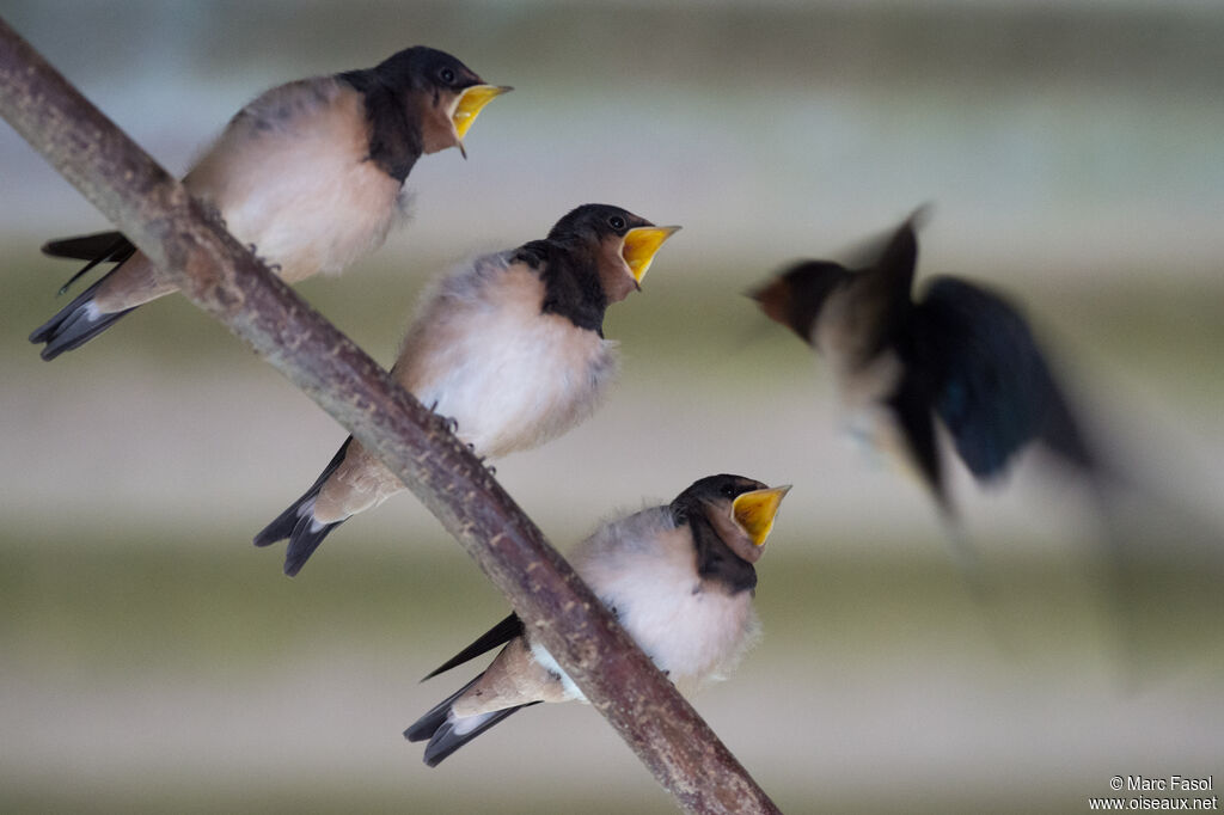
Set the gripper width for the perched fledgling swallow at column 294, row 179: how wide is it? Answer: Close to 4.4 cm.
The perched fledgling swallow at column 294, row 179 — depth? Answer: It's about 42.1 cm away.
